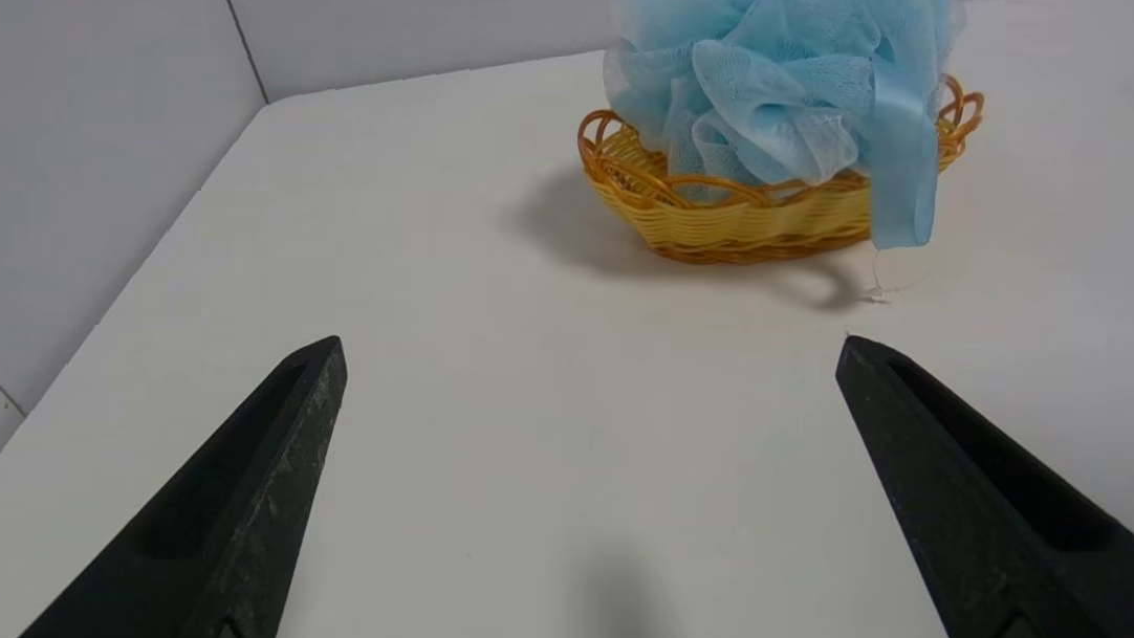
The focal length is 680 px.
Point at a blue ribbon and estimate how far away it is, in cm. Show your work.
Position in the image: (901, 132)
Endpoints: (902, 71), (902, 246)
Apparent span = 246 - 71 = 175 px
Actual span ≈ 6.3 cm
Depth = focal length × actual span / apparent span = 680 × 6.3 / 175 = 24.5 cm
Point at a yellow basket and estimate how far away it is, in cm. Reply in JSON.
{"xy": [785, 221], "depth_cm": 28.9}
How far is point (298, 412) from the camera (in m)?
0.10
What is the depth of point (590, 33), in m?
0.59
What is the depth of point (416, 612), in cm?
21.4
